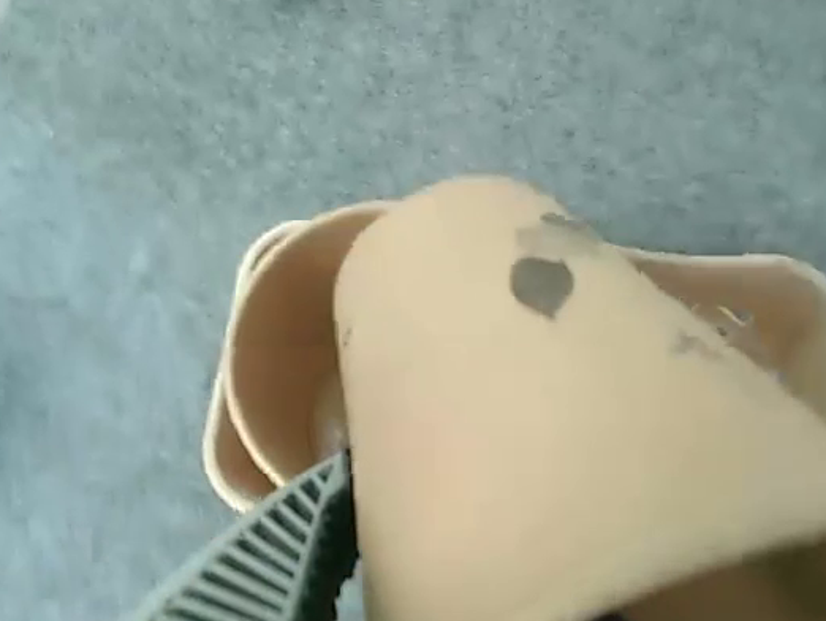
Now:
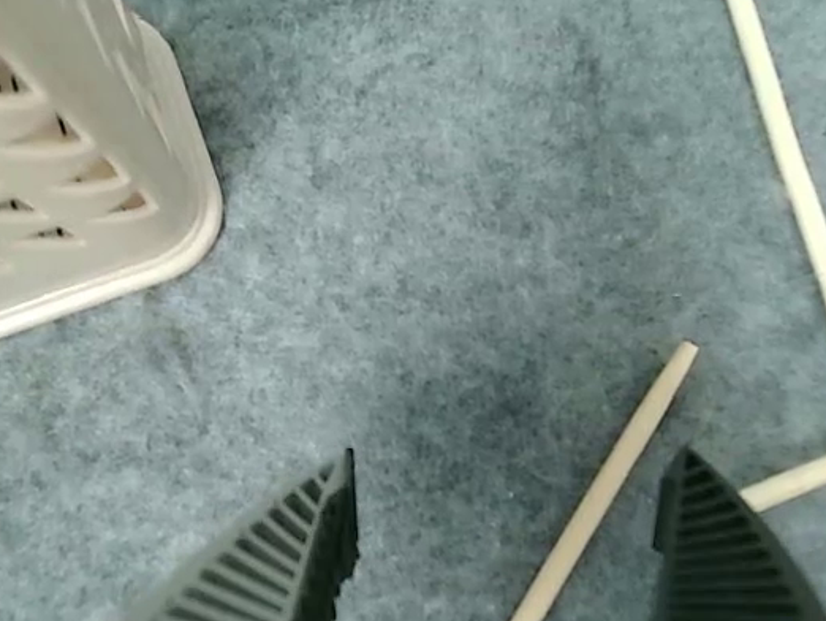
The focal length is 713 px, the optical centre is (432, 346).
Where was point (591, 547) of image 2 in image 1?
out of view
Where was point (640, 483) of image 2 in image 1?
out of view
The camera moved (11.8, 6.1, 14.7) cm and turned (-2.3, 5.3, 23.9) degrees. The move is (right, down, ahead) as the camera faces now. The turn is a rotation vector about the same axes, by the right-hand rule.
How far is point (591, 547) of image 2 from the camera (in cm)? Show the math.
Same point in image 1: out of view, so can't triangulate
Depth ≈ 15.7 cm
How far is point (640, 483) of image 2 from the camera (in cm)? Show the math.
Same point in image 1: out of view, so can't triangulate
Depth ≈ 15.8 cm
